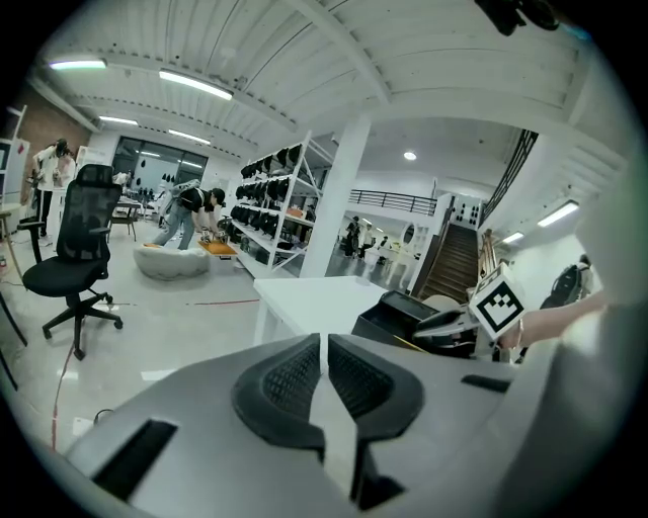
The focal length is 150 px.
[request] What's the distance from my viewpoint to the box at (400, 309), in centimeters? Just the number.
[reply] 34.4
